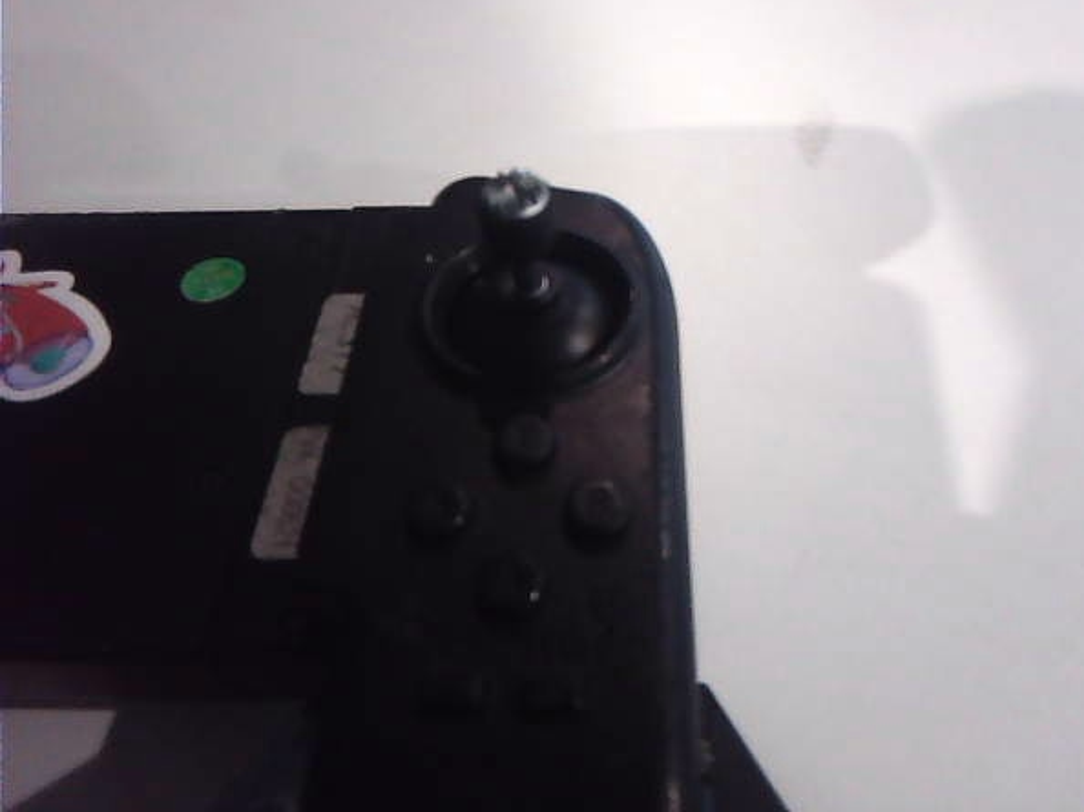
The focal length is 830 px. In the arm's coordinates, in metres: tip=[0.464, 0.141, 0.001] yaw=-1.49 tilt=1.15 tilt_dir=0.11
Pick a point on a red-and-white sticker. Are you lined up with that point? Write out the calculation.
Red-and-white sticker: pixel (55, 336)
Spot straight below the gripper: (517, 694)
Gap right in the picture ≈ -0.072 m
Gap up in the picture ≈ 0.049 m
Picture right, in the arm's axes = (cos(yaw), sin(yaw)) = (cos(-1.49), sin(-1.49)) = (0.081, -0.997)
Picture up, in the arm's axes = (-sin(yaw), cos(yaw)) = (0.997, 0.081)
Move = gap right * picture right + gap up * picture up = -0.072 * (0.081, -0.997) + 0.049 * (0.997, 0.081) = (0.043, 0.076) m
New position = tip + move = (0.464, 0.141) + (0.043, 0.076) = (0.507, 0.217) m
Distance to move = sqrt(0.043^2 + 0.076^2) = 0.087 m
Lined up (within 0.02 m)? 0.087 >= 0.02, so no
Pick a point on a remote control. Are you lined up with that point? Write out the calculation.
Remote control: pixel (347, 460)
Spot straight below the gripper: (517, 694)
Gap right in the picture ≈ -0.019 m
Gap up in the picture ≈ 0.023 m
Picture right, in the arm's axes = (cos(yaw), sin(yaw)) = (cos(-1.49), sin(-1.49)) = (0.081, -0.997)
Picture up, in the arm's axes = (-sin(yaw), cos(yaw)) = (0.997, 0.081)
Move = gap right * picture right + gap up * picture up = -0.019 * (0.081, -0.997) + 0.023 * (0.997, 0.081) = (0.021, 0.021) m
New position = tip + move = (0.464, 0.141) + (0.021, 0.021) = (0.485, 0.162) m
Distance to move = sqrt(0.021^2 + 0.021^2) = 0.030 m
Lined up (within 0.02 m)? 0.030 >= 0.02, so no
